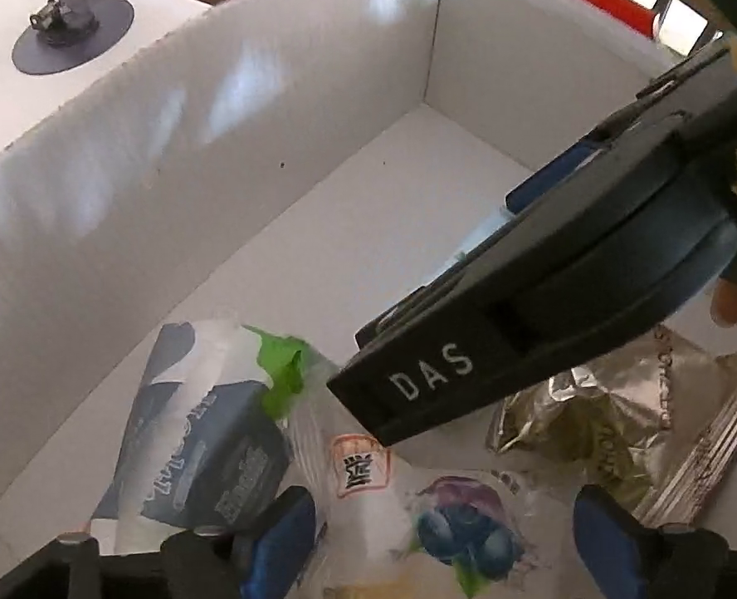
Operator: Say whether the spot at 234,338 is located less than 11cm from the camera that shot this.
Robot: No.
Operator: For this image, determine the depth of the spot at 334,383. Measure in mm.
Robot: 126mm.
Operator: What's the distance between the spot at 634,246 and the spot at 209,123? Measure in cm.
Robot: 15.4cm.
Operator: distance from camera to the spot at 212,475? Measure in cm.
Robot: 15.2cm.
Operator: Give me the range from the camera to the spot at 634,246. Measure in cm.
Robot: 7.6cm.
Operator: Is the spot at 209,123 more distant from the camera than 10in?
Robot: No.
